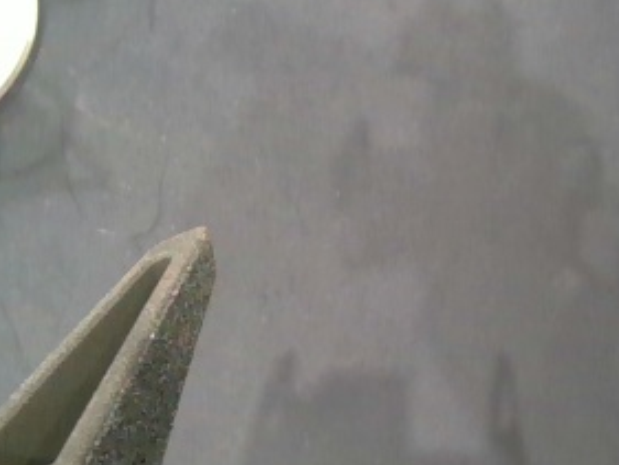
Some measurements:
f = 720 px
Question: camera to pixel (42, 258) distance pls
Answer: Its depth is about 36.0 cm.

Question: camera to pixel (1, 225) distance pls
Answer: Its depth is about 36.4 cm.

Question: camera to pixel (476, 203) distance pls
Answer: Its depth is about 35.4 cm.

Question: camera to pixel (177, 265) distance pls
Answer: Its depth is about 11.4 cm.

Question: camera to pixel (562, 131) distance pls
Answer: Its depth is about 35.8 cm.

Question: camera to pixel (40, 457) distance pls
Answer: Its depth is about 8.6 cm.

